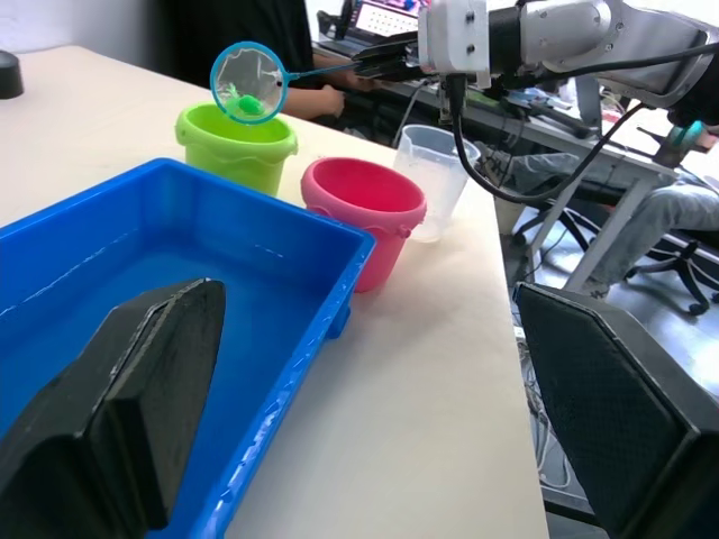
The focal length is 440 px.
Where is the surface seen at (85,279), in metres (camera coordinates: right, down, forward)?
(-0.179, 0.005, 0.283)

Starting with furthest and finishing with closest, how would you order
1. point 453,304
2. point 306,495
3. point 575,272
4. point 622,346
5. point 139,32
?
point 575,272
point 139,32
point 453,304
point 306,495
point 622,346

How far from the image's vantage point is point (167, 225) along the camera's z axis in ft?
1.140

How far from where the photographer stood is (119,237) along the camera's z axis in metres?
0.310

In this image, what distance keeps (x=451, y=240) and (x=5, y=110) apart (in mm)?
523

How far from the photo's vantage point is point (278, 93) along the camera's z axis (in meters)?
0.380

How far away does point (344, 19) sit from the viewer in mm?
1356

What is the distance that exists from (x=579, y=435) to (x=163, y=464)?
2.57 inches

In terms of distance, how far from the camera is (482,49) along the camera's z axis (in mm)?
286

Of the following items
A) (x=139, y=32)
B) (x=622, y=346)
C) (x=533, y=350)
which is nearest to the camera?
(x=622, y=346)

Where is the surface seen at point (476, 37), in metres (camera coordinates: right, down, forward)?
(0.075, -0.151, 0.281)

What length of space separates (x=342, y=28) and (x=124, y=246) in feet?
4.226

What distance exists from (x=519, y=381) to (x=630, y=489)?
29.2 cm

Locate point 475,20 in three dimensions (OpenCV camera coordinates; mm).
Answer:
(73, -160, 277)

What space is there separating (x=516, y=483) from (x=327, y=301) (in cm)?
15.4

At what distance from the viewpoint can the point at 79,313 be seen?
268 mm

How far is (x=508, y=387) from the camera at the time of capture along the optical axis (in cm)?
32.6

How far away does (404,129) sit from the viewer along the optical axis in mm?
420

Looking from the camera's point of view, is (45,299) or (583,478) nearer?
(583,478)

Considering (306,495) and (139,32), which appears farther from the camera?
(139,32)

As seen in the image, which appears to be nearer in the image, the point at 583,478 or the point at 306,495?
the point at 583,478

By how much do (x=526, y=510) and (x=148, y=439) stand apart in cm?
24.6

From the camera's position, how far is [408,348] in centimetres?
33.5
